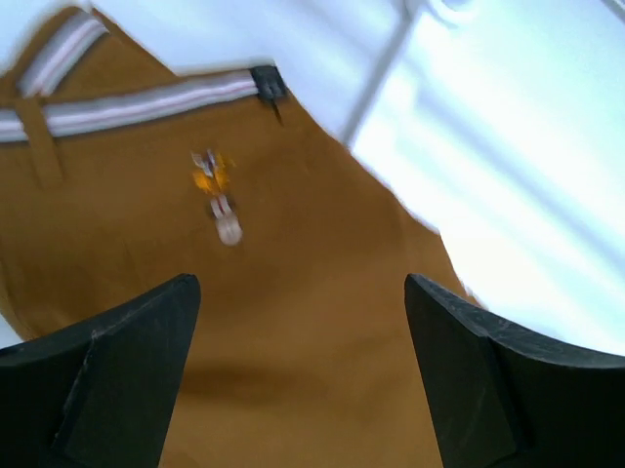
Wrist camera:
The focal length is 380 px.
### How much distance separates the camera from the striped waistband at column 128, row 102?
0.267 m, roughly.

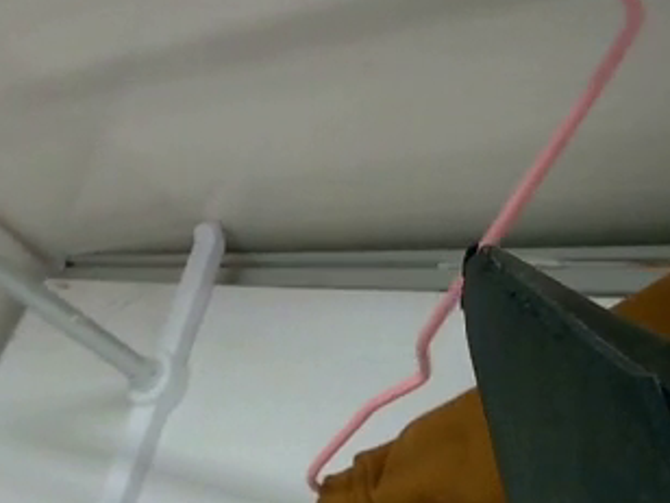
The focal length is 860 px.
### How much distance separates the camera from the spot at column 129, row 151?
0.827 m, roughly.

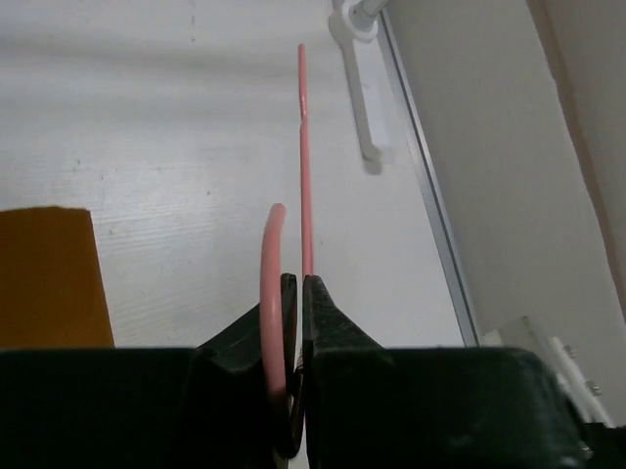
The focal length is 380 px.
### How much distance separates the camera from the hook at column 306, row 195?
0.397 m, roughly.

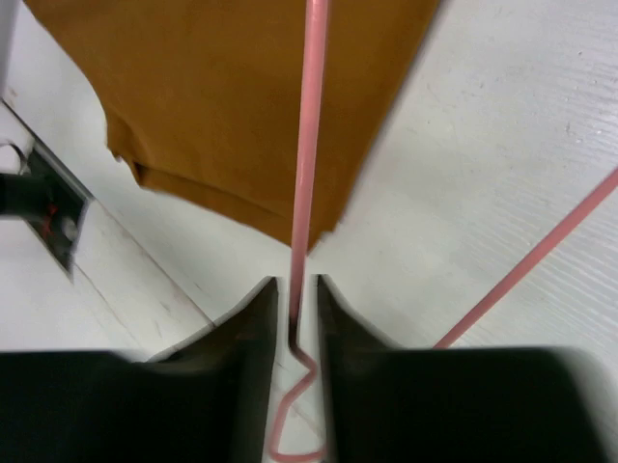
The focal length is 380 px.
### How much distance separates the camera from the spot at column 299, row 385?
0.293 m, roughly.

